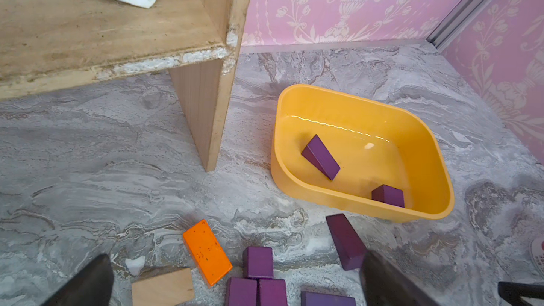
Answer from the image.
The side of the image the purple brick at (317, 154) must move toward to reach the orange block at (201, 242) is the left.
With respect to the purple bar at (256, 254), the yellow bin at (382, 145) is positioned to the right in the frame.
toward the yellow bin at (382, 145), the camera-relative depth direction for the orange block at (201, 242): farther
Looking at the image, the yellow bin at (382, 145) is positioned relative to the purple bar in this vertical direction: up.
